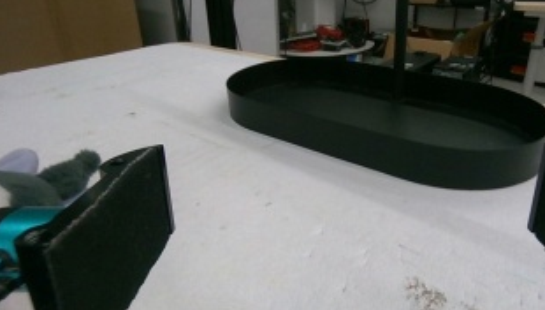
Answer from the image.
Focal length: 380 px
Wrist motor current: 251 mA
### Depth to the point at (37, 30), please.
178.6cm.

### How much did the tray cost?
The photo can't tell.

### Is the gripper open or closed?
The gripper is open.

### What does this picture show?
A black oval tray with an upright post sits on a white surface in front of a robot gripper, with a cluttered room behind and a grey fuzzy object at the left edge.

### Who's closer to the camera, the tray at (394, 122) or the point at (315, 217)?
The point at (315, 217).

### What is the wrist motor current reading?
251 mA

